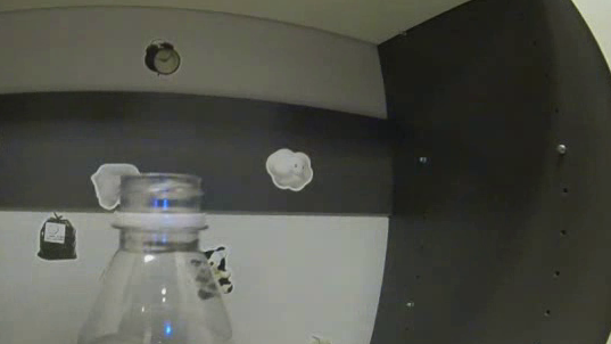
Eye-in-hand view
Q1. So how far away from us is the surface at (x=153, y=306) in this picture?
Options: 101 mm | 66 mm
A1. 101 mm

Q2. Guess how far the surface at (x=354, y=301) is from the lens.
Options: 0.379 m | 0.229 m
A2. 0.379 m

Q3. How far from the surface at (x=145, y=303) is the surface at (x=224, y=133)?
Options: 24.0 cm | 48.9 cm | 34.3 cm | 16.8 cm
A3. 24.0 cm

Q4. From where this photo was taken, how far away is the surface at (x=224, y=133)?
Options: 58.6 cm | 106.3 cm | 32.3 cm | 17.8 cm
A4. 32.3 cm

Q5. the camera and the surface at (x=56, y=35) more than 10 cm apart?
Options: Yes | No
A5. Yes

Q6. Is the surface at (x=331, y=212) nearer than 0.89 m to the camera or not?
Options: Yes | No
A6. Yes

